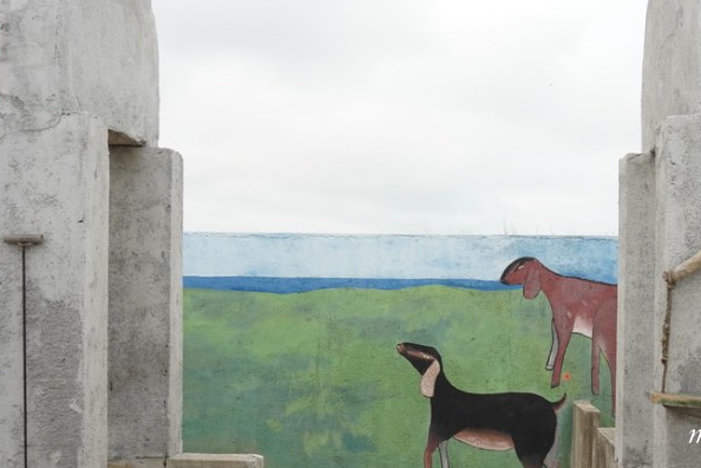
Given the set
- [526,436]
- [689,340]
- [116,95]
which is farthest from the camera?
[526,436]

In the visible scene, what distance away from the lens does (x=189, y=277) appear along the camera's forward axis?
10.0 m

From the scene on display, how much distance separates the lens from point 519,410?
931cm

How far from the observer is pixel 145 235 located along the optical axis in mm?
5769

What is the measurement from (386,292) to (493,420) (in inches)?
69.5

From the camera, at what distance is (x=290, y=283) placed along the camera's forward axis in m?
9.89

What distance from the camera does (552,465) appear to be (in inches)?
359

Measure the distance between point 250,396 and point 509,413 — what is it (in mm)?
2752

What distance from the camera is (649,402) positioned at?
5.19 m

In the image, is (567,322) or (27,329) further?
(567,322)

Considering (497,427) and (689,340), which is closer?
(689,340)

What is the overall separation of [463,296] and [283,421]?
2.33 metres

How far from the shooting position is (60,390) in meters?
4.36

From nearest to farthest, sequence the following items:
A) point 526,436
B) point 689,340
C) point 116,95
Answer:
point 689,340, point 116,95, point 526,436

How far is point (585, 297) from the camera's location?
938 centimetres

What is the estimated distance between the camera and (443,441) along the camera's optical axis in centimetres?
937

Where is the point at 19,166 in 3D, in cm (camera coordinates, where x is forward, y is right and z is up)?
(445, -155, 31)

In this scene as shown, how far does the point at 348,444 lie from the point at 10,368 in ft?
18.3

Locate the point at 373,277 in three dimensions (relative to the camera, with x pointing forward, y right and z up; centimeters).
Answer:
(977, 25, -47)

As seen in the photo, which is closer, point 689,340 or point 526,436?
point 689,340

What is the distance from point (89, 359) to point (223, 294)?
5.56m

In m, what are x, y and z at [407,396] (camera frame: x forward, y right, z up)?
(9.48, 0.60, -1.71)

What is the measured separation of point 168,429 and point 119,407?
0.33 m
